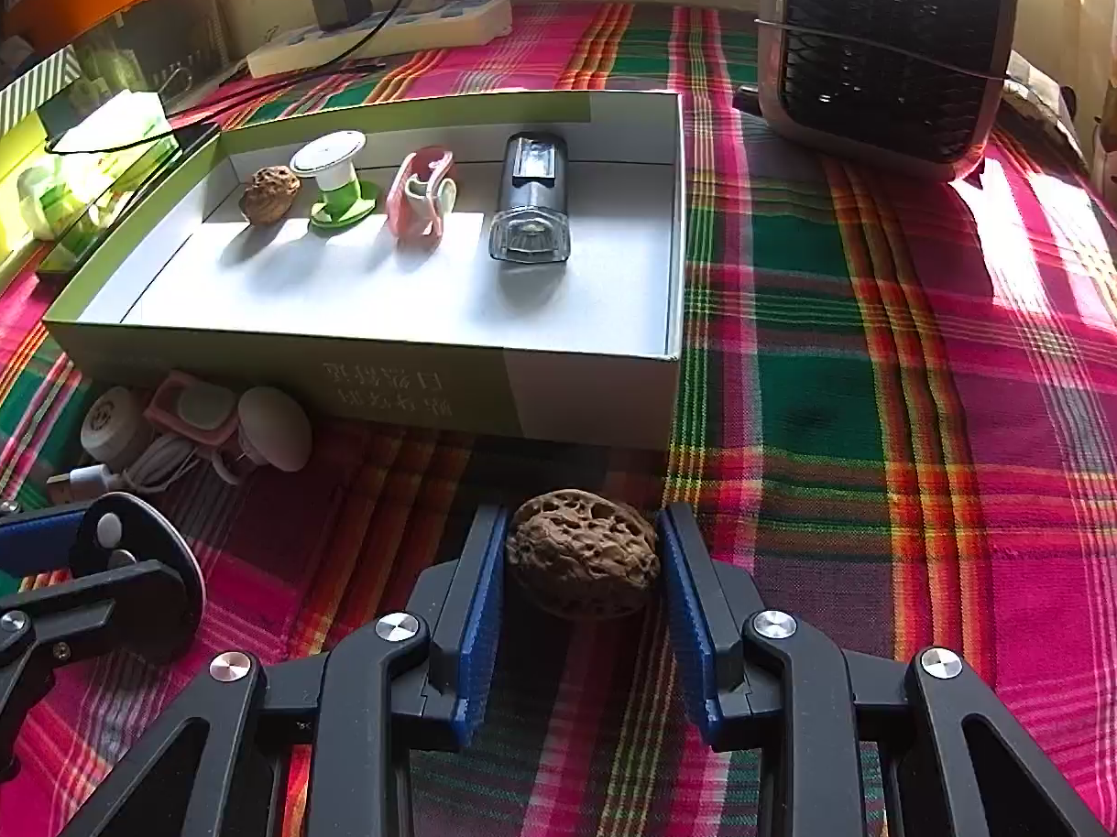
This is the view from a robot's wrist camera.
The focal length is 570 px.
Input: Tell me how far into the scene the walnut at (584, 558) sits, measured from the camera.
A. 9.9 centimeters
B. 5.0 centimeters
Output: A. 9.9 centimeters
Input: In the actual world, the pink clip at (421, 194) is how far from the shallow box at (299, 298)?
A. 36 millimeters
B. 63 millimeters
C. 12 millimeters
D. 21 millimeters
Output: B. 63 millimeters
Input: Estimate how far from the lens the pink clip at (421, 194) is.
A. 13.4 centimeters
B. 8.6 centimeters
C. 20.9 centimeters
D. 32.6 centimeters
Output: C. 20.9 centimeters
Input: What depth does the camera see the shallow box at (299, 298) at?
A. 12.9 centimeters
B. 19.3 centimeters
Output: B. 19.3 centimeters
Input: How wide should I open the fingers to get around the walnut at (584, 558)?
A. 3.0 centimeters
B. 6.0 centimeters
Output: A. 3.0 centimeters
